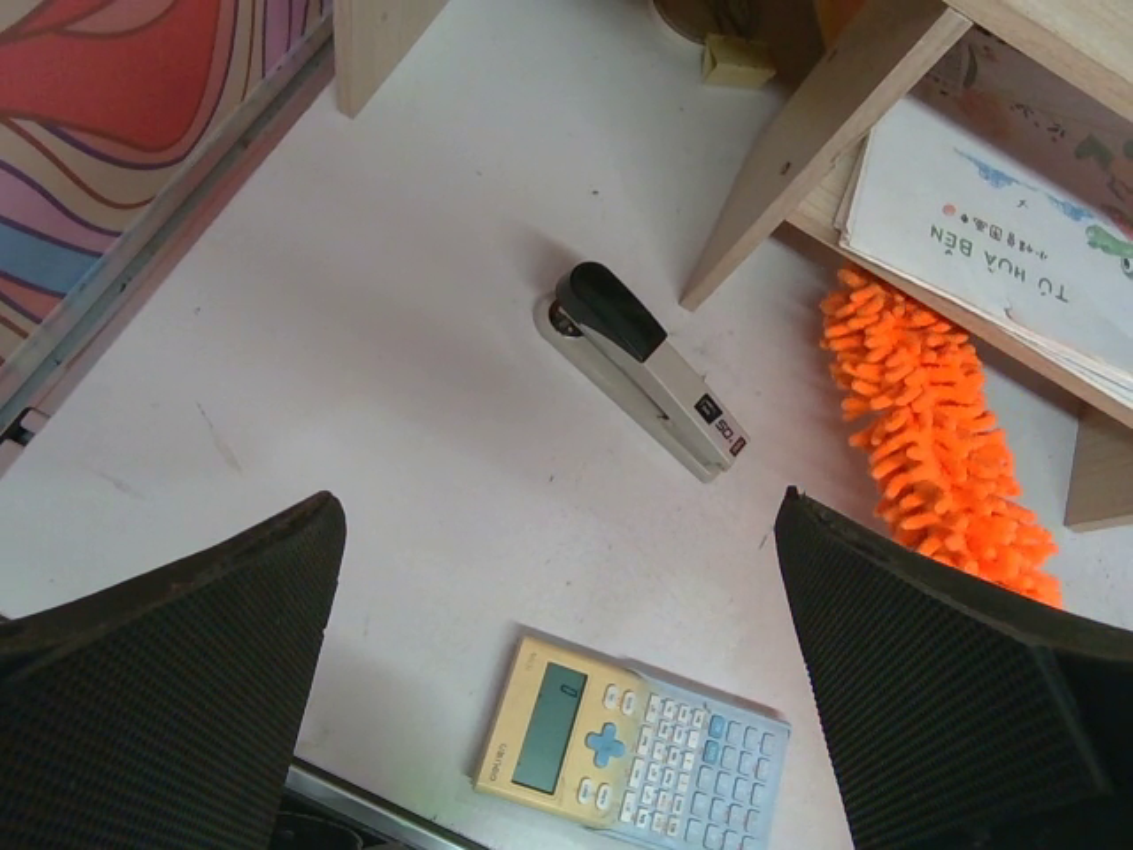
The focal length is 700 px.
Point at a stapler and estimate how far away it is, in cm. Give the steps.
Position in the image: (592, 319)
Edge pixels: (558, 285), (734, 462)
Span in pixels = √((734 - 558)² + (462 - 285)²) = 250 px
Physical span ≈ 14.3 cm
Depth = focal length · physical span / span in pixels = 700 · 14.3 / 250 = 40.0 cm
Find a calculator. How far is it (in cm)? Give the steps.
Position in the image: (650, 760)
Edge pixels: (498, 713), (774, 798)
Span in pixels = √((774 - 498)² + (798 - 713)²) = 289 px
Physical span ≈ 15.7 cm
Depth = focal length · physical span / span in pixels = 700 · 15.7 / 289 = 38.0 cm
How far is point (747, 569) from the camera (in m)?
0.42
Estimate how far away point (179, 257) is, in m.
0.39
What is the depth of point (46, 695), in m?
0.06
